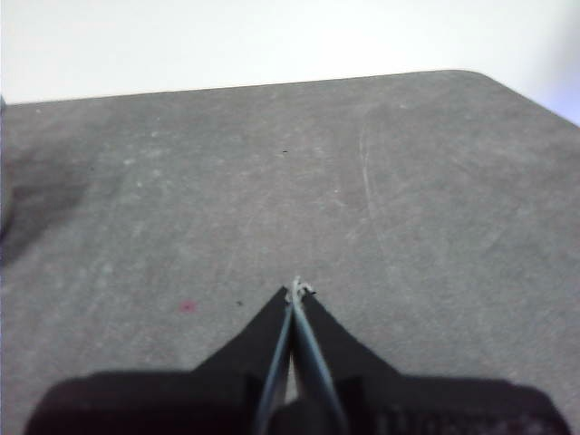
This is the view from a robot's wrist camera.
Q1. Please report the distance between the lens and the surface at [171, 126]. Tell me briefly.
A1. From the lens, the surface at [171, 126] is about 58.1 centimeters away.

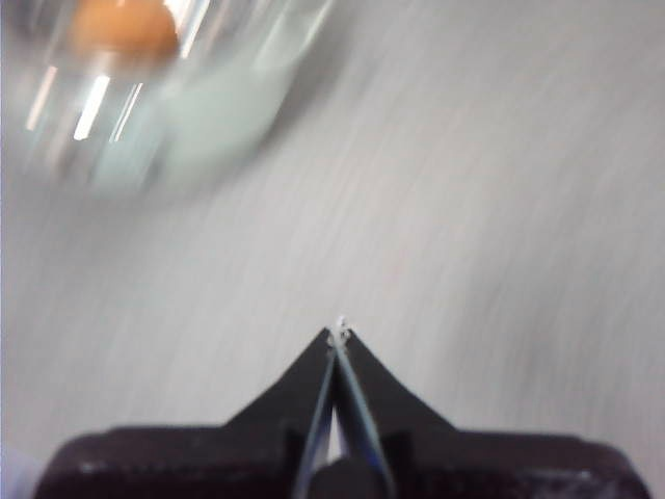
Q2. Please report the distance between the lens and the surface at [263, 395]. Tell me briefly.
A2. From the lens, the surface at [263, 395] is about 9.0 centimeters away.

